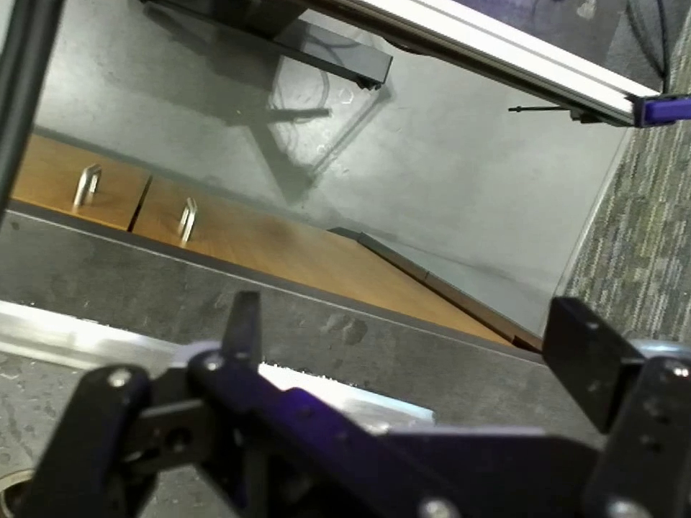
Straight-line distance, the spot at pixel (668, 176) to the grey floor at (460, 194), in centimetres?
About 64.3 cm apart.
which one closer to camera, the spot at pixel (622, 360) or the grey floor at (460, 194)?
The spot at pixel (622, 360), by the look of it.
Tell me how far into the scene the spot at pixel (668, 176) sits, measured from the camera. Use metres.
It's about 1.583 m away.
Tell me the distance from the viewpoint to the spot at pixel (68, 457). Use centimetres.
It's 8.3 cm away.
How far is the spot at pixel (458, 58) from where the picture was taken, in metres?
I'd estimate 0.454 m.
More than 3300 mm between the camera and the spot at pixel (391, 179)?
Nope.
